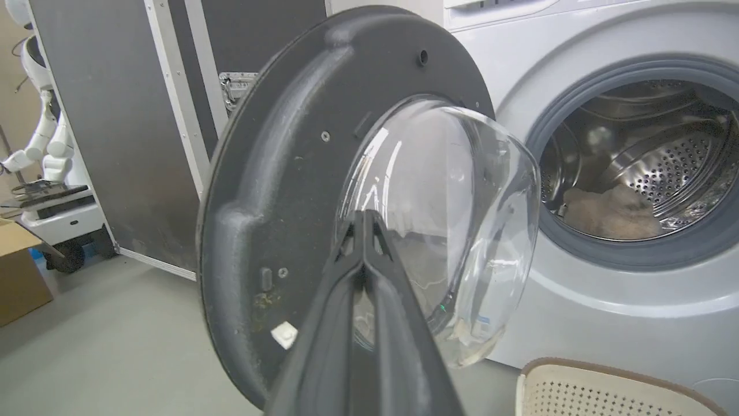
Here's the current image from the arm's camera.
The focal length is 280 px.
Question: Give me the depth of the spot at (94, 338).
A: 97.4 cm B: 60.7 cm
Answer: A: 97.4 cm

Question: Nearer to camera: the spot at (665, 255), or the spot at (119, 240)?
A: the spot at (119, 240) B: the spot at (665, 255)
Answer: B: the spot at (665, 255)

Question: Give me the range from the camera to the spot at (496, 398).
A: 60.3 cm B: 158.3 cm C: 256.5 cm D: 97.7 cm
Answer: A: 60.3 cm

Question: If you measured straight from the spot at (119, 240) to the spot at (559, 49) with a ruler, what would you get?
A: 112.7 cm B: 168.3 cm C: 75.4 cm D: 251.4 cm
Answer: B: 168.3 cm

